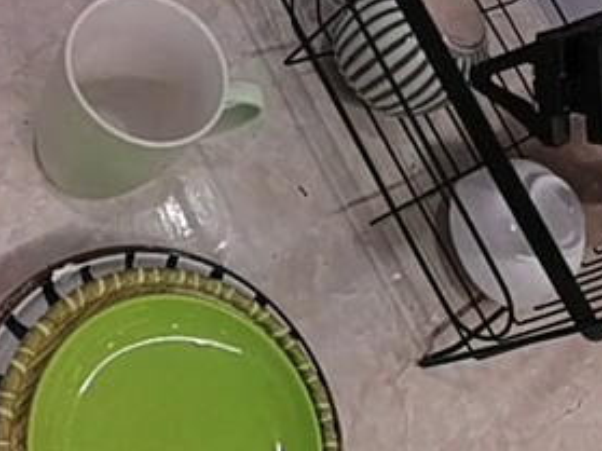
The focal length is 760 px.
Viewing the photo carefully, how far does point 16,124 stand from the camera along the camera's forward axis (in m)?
0.406

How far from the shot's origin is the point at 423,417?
0.485m

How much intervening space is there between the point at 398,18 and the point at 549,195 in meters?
0.162

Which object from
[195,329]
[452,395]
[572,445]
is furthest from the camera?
[572,445]

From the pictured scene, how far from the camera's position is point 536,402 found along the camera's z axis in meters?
0.542

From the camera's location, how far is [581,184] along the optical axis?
55.9 centimetres

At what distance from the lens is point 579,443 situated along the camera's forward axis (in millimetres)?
551

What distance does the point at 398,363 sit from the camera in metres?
0.487

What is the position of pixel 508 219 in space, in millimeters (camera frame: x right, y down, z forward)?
(136, -4, 491)

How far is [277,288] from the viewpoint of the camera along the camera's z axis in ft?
1.513

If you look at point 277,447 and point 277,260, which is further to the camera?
point 277,260

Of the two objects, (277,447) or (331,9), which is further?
(331,9)

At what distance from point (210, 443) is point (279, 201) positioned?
172 millimetres

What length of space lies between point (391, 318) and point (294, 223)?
91 millimetres

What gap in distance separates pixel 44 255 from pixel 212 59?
13.6cm

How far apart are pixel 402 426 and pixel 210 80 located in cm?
24.9

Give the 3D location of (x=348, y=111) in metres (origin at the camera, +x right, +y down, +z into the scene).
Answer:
(0.033, -0.081, 0.539)

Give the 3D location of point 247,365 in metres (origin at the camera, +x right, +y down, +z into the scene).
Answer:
(-0.028, 0.071, 0.383)

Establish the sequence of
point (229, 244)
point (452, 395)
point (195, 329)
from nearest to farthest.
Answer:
point (195, 329) < point (229, 244) < point (452, 395)

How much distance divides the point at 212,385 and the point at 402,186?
231 millimetres

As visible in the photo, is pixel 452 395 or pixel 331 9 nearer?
pixel 452 395

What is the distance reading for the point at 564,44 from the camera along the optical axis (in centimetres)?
41.6

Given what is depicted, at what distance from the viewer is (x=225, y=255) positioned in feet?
1.475
